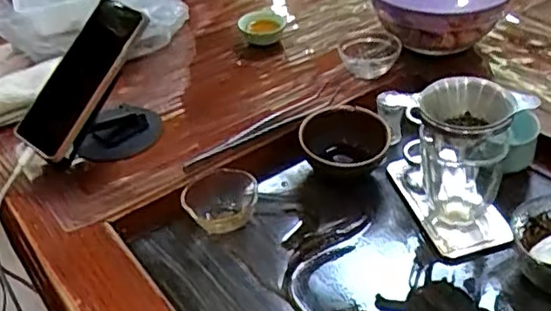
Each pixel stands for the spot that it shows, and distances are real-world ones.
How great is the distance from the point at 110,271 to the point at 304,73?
1.147 feet

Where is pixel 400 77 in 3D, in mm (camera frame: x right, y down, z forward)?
(151, -93, 715)

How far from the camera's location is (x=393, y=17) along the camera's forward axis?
731mm

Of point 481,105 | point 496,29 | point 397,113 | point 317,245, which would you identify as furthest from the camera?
point 496,29

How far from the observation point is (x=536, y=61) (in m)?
0.679

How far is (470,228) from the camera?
54.9cm

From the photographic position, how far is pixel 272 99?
0.681m

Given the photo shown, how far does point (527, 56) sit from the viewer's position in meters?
0.687

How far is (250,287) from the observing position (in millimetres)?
508

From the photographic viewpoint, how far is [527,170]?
58.4 centimetres

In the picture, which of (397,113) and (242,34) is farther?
(242,34)

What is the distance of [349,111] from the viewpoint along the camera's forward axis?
62.0cm

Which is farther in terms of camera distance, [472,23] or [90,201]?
[472,23]

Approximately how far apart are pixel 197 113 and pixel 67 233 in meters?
0.199

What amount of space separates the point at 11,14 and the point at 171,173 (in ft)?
1.085

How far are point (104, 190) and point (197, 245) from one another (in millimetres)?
108

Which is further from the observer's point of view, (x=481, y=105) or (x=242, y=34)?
(x=242, y=34)

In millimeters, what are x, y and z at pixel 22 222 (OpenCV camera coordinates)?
(-236, 62, 565)

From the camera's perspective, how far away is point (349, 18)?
2.616ft

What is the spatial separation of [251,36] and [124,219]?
30.4 centimetres

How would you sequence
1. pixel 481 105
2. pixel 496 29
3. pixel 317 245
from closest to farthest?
pixel 481 105 < pixel 317 245 < pixel 496 29

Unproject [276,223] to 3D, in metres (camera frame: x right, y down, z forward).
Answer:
(0.001, 0.063, 0.560)

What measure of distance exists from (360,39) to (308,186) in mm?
228
